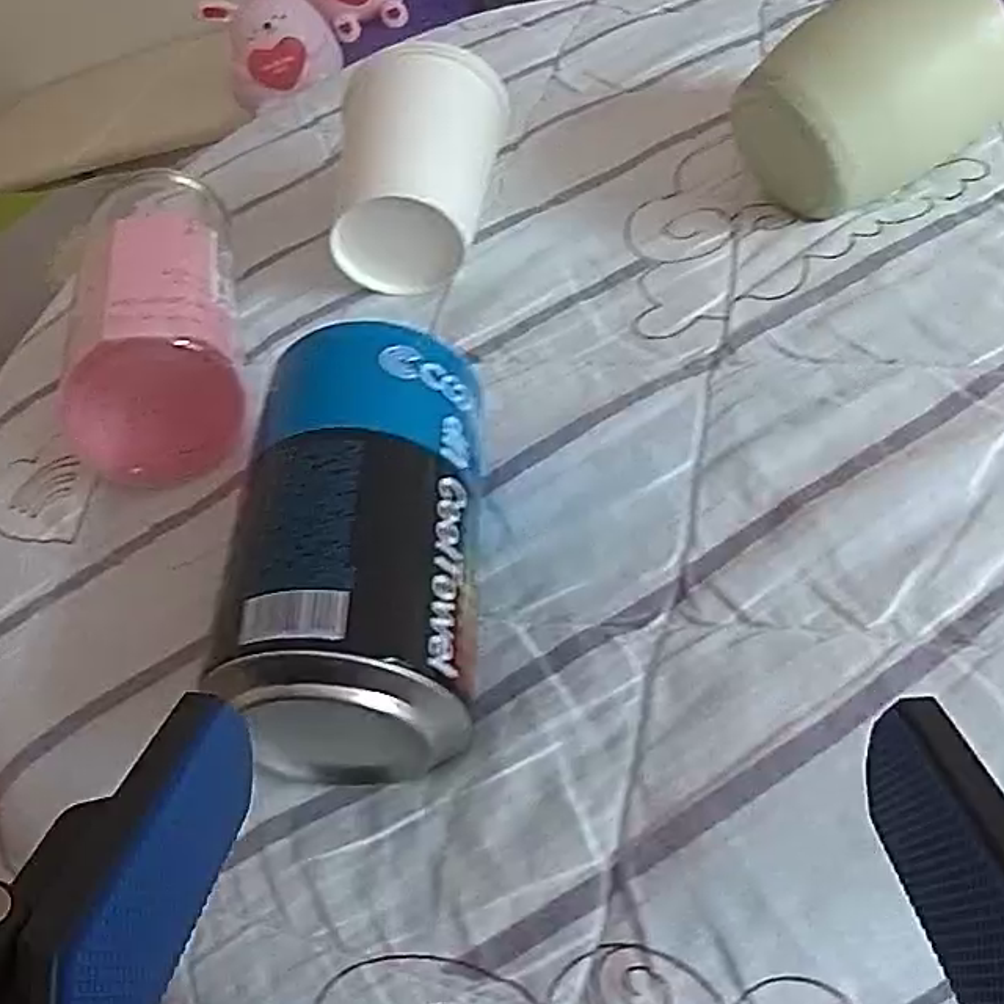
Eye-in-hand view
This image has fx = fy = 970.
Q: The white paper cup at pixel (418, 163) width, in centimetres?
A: 6.0 cm
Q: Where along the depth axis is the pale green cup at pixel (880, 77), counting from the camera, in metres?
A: 0.306 m
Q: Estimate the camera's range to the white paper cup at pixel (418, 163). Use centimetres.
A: 34.5 cm
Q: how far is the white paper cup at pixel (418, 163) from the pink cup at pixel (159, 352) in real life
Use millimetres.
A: 118 mm
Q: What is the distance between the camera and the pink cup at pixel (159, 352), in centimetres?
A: 29.7 cm
